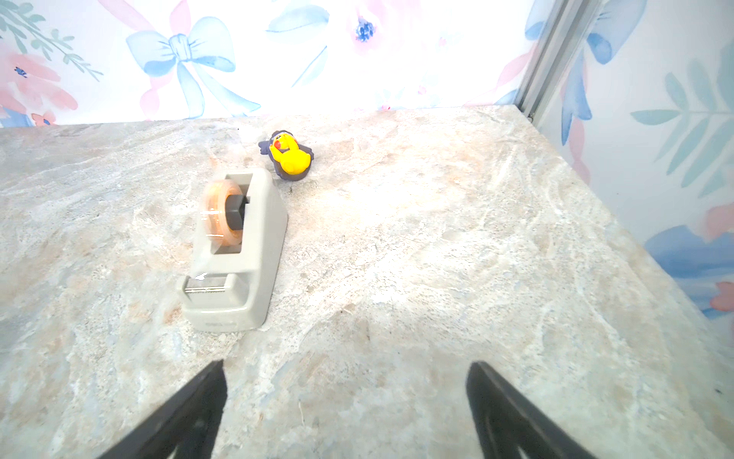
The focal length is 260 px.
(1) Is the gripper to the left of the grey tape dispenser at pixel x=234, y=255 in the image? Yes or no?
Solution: no
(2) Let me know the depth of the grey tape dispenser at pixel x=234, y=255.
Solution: 18.4 centimeters
